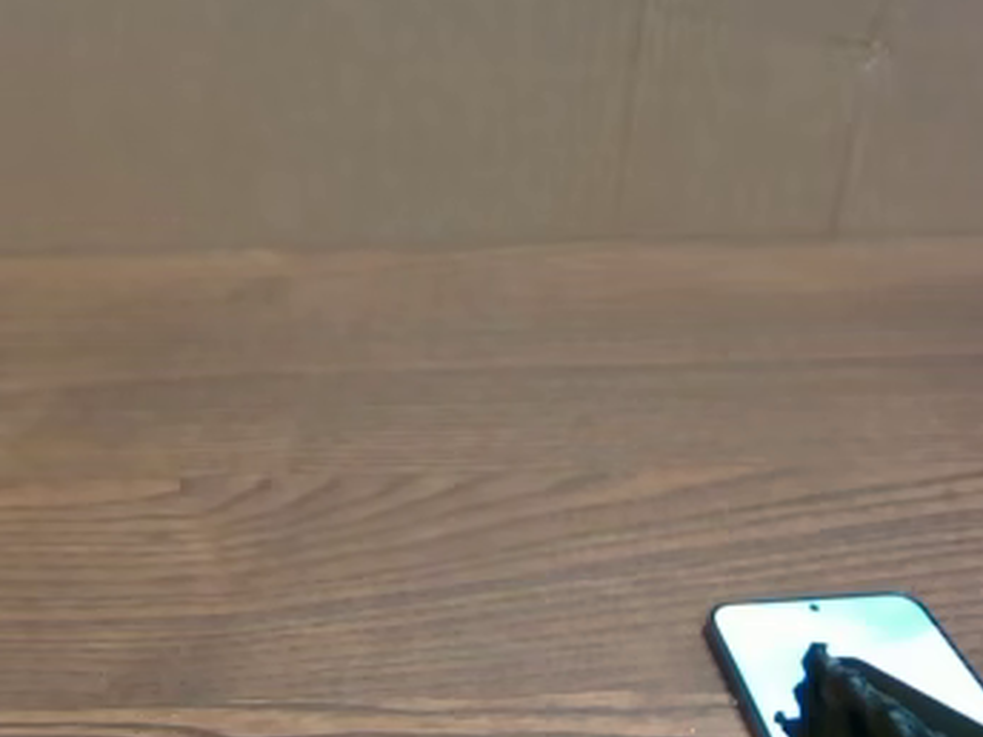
Question: Please report the left/right offset of the phone at (872, 629) from the gripper. [mm]
Answer: right 171 mm

Question: Compute the distance along the gripper's forward axis from the finger tips to the phone at (872, 629). [mm]
Answer: 169 mm

